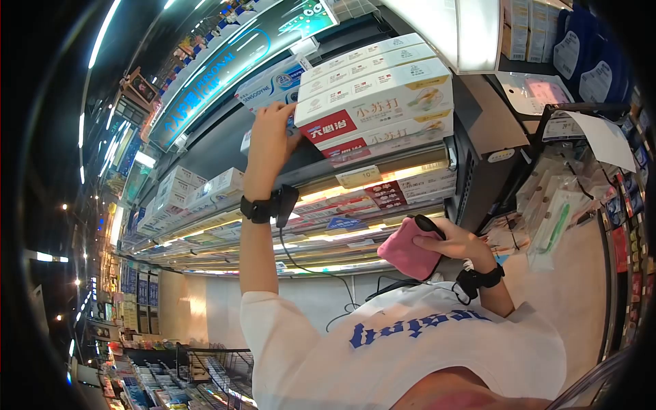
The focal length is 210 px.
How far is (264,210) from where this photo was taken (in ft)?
0.989

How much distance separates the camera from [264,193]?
0.284 meters

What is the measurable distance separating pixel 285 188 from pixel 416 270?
275 millimetres

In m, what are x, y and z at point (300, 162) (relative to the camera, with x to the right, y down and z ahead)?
(-0.075, -0.084, 0.362)

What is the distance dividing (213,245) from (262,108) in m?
0.722

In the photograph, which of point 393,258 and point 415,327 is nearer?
point 415,327

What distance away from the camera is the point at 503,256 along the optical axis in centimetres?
61.2

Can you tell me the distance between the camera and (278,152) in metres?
0.287

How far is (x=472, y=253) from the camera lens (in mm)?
310

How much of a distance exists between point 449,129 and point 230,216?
0.473 m

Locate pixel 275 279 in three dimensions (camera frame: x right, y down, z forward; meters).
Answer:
(-0.122, 0.127, 0.353)

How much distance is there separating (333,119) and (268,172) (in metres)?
0.118

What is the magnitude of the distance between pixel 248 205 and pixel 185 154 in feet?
2.517

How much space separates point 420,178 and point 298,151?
0.239 metres

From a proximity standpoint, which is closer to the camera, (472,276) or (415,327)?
(415,327)

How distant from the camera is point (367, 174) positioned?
0.319 meters

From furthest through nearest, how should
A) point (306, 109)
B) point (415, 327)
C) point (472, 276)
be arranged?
point (472, 276) → point (415, 327) → point (306, 109)

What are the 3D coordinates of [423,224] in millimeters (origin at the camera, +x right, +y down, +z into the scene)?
(131, 23, 326)

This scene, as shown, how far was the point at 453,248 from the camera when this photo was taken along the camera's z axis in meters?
0.314

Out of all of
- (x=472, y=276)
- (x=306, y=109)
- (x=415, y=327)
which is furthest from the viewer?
(x=472, y=276)

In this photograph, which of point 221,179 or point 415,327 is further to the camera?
point 221,179

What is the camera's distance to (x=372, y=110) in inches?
8.65

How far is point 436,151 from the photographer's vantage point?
279 millimetres
